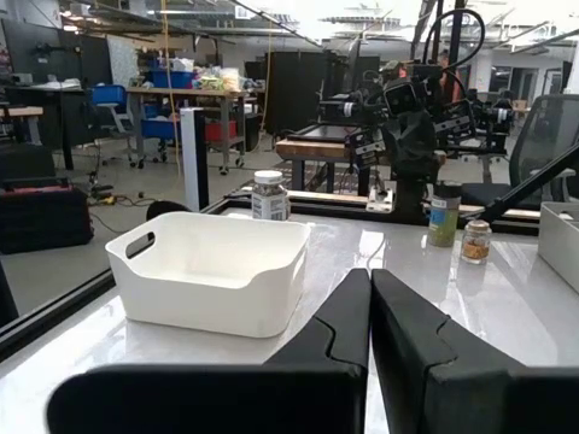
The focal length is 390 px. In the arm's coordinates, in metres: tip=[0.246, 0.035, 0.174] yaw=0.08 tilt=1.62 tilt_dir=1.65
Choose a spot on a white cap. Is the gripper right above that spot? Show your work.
White cap: pixel (268, 179)
Spot straight below the gripper: below the picture
Gap right in the picture ≈ -0.105 m
Gap up in the picture ≈ 0.431 m
Picture right, in the arm's axes = (cos(yaw), sin(yaw)) = (cos(0.08), sin(0.08)) = (0.997, 0.080)
Picture up, in the arm's axes = (-sin(yaw), cos(yaw)) = (-0.080, 0.997)
Move = gap right * picture right + gap up * picture up = -0.105 * (0.997, 0.080) + 0.431 * (-0.080, 0.997) = (-0.139, 0.421) m
Target = tip + move = (0.246, 0.035) + (-0.139, 0.421) = (0.107, 0.456) m
Distance to move = sqrt((-0.139)^2 + 0.421^2) = 0.443 m
Lined up (within 0.02 m)? 0.443 >= 0.02, so no
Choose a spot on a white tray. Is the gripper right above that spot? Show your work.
White tray: pixel (198, 291)
Spot straight below the gripper: below the picture
Gap right in the picture ≈ -0.140 m
Gap up in the picture ≈ 0.235 m
Picture right, in the arm's axes = (cos(yaw), sin(yaw)) = (cos(0.08), sin(0.08)) = (0.997, 0.080)
Picture up, in the arm's axes = (-sin(yaw), cos(yaw)) = (-0.080, 0.997)
Move = gap right * picture right + gap up * picture up = -0.140 * (0.997, 0.080) + 0.235 * (-0.080, 0.997) = (-0.158, 0.223) m
Target = tip + move = (0.246, 0.035) + (-0.158, 0.223) = (0.088, 0.258) m
Distance to move = sqrt((-0.158)^2 + 0.223^2) = 0.273 m
Lined up (within 0.02 m)? 0.273 >= 0.02, so no
